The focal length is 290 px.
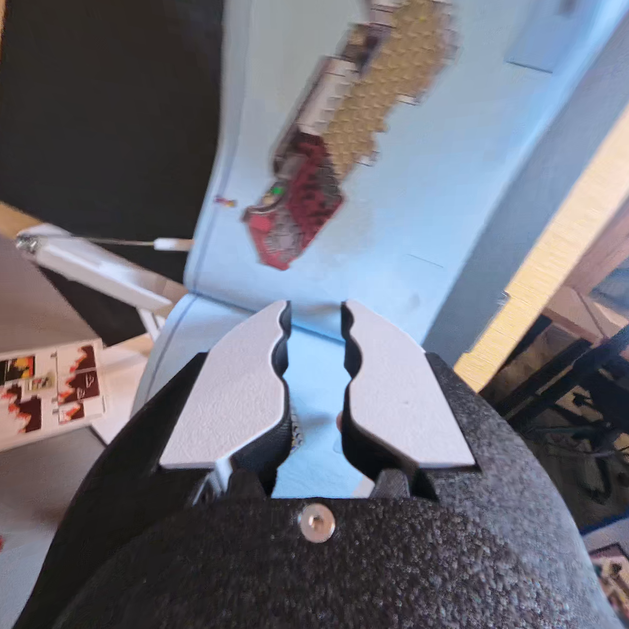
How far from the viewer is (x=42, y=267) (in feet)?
1.18

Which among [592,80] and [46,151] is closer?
[592,80]

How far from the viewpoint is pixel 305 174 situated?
130 millimetres

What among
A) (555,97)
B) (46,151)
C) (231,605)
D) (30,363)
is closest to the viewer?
(231,605)

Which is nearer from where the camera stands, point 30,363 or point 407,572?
point 407,572

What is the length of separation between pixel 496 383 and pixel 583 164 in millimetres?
2208

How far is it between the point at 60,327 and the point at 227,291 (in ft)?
0.89

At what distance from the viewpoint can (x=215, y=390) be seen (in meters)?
0.08

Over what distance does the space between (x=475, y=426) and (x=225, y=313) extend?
0.401 ft

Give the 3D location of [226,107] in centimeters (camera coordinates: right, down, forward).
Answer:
(-3.9, -9.1, 13.0)

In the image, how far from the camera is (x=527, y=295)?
0.516 feet

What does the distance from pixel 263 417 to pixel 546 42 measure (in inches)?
5.97

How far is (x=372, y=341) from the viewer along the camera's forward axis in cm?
9.9

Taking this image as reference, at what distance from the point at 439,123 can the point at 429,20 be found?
0.03m

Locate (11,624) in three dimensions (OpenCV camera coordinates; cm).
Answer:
(-16.5, 17.0, 15.4)

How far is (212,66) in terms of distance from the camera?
141 millimetres

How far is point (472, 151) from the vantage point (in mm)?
119

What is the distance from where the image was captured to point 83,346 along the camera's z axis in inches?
11.58

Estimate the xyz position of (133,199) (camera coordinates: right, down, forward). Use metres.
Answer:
(-0.098, -0.062, 0.159)

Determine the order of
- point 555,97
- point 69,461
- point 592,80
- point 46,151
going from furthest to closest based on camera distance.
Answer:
point 69,461 > point 46,151 > point 592,80 > point 555,97

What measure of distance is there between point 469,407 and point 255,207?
0.12 m

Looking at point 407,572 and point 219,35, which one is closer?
point 407,572

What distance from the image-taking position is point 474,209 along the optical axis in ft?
0.42
